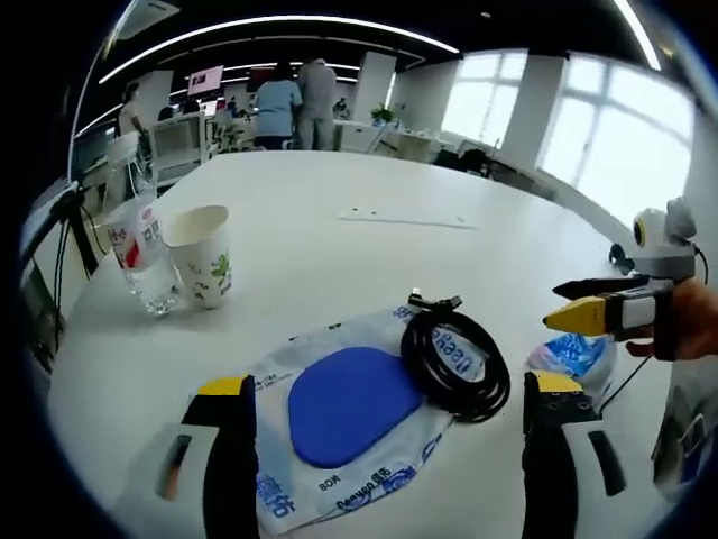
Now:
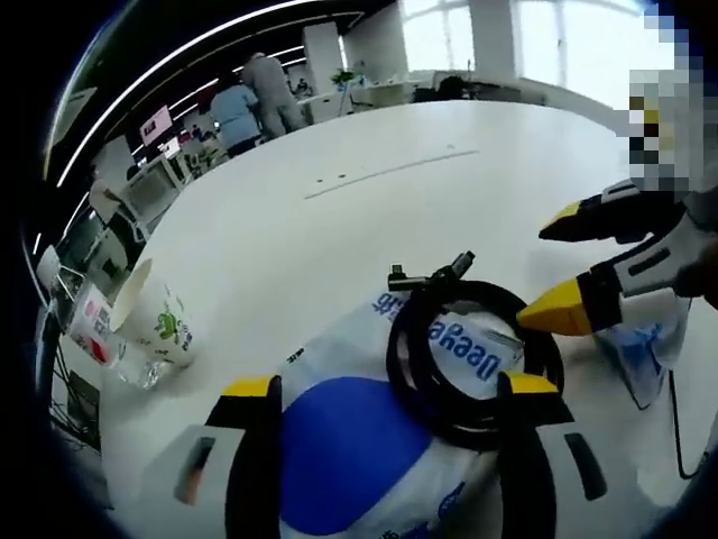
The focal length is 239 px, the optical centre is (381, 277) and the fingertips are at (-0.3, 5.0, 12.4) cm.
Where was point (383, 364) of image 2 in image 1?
[396, 347]
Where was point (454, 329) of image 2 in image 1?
[446, 336]
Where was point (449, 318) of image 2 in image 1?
[442, 330]
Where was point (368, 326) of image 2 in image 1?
[389, 323]
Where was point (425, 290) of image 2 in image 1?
[430, 310]
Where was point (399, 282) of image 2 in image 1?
[417, 300]
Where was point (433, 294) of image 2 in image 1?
[434, 315]
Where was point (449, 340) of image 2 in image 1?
[441, 342]
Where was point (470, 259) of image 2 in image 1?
[461, 301]
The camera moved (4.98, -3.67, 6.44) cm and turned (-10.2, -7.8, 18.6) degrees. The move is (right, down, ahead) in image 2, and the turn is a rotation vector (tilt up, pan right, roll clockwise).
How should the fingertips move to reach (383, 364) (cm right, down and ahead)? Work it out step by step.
Match in image 1: (396, 347)
Lens distortion: small
With the camera's turn undone = (396, 347) rotated by (10.2, 7.8, -18.6) degrees = (442, 291)
Disparity in y = 291 - 364 = -73 px
Pixels from centre = 291 - 277 = 14 px
Depth = (focal length * move down - pixels from centre * move ahead) / disparity = (239 * (-3.67) - 14 * 6.44) / (-73) = (-877.13 - 90.16) / (-73) = -967.29 / (-73) = 13.3 cm
Right of the camera ≈ 0.1 cm
Down from the camera ≈ 5.0 cm
From the fingertips = (right, down, depth) - fingertips = (0.1, 5.0, 13.3) - (-0.3, 5.0, 12.4) = (0.4, 0.0, 0.9) cm
Between the fingers? maybe
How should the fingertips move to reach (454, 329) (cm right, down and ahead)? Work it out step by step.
Match in image 1: (446, 336)
Lens distortion: small
With the camera's turn undone = (446, 336) rotated by (10.2, 7.8, -18.6) degrees = (490, 265)
Disparity in y = 265 - 329 = -64 px
Pixels from centre = 265 - 277 = -12 px
Depth = (focal length * move down - pixels from centre * move ahead) / disparity = (239 * (-3.67) - (-12) * 6.44) / (-64) = (-877.13 - (-77.28)) / (-64) = -799.85 / (-64) = 12.5 cm
Right of the camera ≈ 4.0 cm
Down from the camera ≈ 2.9 cm
From the fingertips = (right, down, depth) - fingertips = (4.0, 2.9, 12.5) - (-0.3, 5.0, 12.4) = (4.3, -2.1, 0.1) cm
Between the fingers? no
